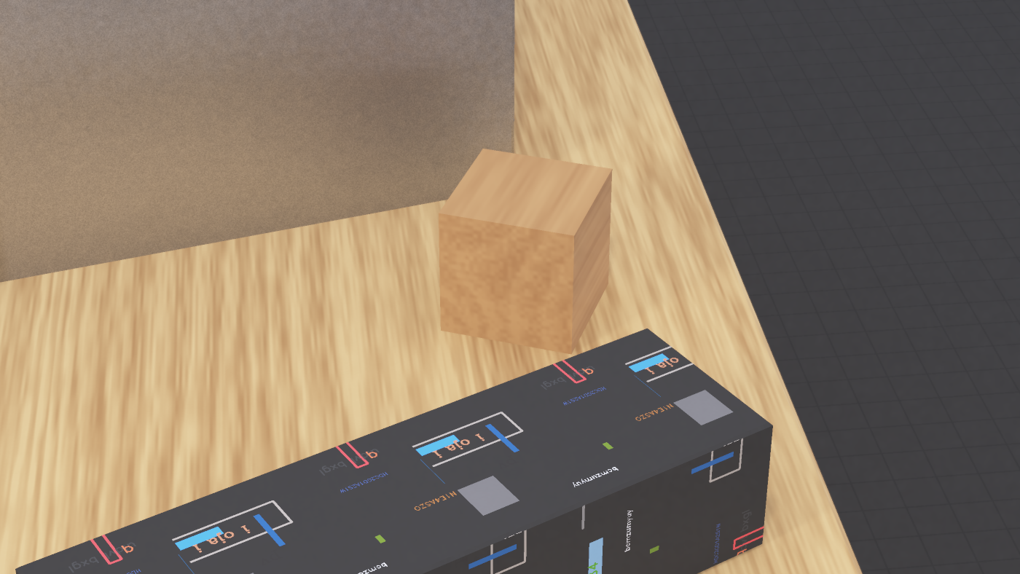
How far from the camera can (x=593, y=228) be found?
0.595 metres

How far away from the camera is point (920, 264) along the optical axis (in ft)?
7.159

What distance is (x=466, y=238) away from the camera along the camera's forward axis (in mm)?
586

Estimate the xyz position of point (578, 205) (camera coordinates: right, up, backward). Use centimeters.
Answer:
(2.0, 2.4, -58.8)

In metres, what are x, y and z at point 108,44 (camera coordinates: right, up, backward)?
(-0.119, 0.072, -0.600)

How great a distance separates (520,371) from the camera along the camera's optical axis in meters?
0.588

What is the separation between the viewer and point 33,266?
2.064 ft

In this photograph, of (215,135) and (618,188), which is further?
(618,188)

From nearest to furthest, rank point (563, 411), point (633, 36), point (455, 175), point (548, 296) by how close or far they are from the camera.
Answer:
point (563, 411), point (548, 296), point (455, 175), point (633, 36)

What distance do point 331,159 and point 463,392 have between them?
0.108 metres

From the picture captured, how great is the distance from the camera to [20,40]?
1.935 feet

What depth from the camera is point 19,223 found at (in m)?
0.620

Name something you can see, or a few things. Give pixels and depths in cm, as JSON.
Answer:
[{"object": "block", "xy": [524, 250], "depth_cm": 58.1}]

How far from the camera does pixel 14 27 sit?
1.926 ft

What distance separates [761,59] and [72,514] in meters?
2.142

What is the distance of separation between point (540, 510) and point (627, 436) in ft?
0.118

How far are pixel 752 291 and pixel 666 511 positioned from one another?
165.8 cm

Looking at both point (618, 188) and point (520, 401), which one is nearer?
point (520, 401)
